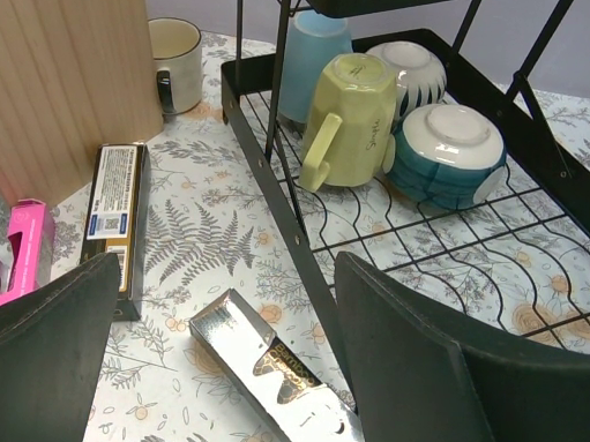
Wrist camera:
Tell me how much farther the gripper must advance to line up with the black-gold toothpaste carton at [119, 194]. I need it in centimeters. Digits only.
20.6
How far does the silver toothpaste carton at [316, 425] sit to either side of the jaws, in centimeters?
right: 6.1
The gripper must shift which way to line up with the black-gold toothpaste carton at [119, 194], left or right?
left
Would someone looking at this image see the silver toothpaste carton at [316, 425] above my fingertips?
no
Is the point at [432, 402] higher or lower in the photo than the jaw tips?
lower
